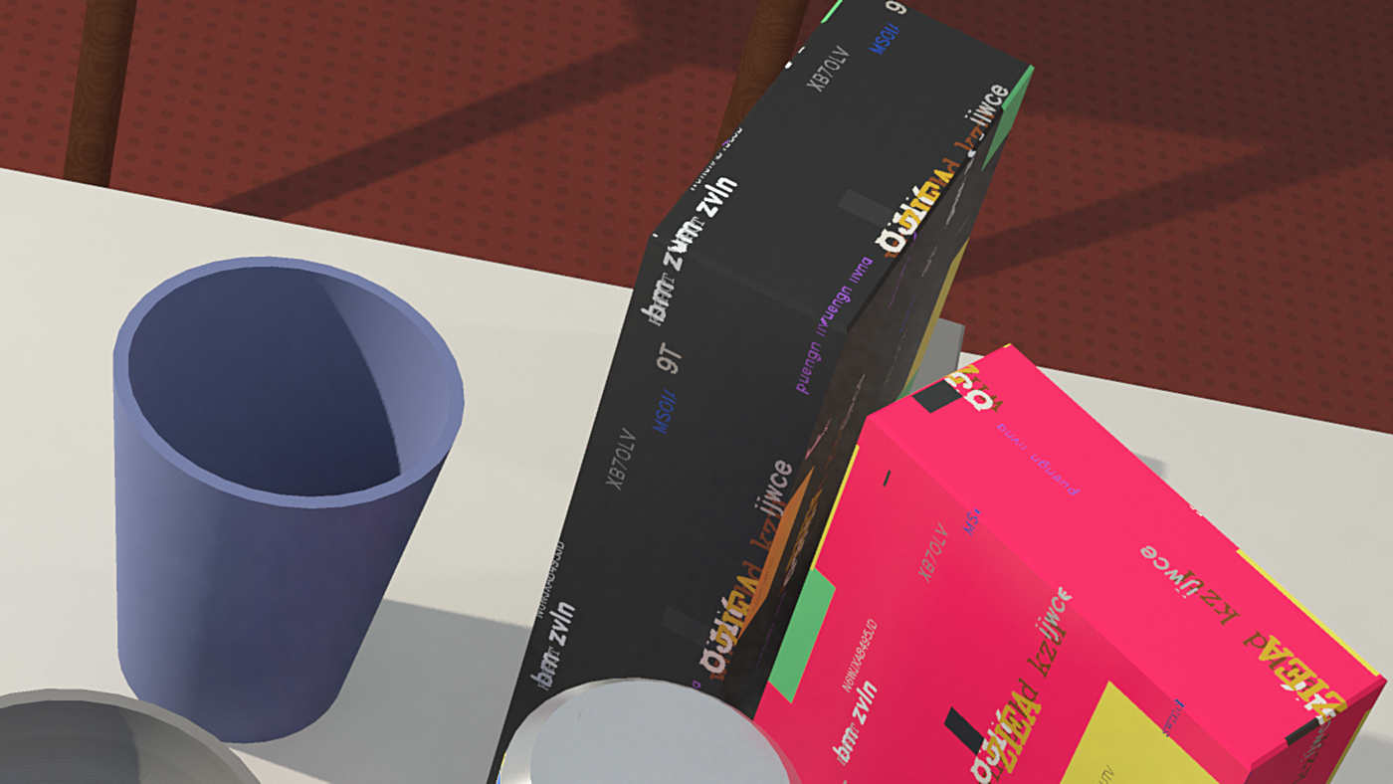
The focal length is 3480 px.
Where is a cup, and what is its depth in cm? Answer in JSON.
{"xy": [279, 417], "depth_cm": 74.3}
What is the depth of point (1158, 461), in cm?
86.8
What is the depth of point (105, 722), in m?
0.703
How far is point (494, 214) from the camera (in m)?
2.267
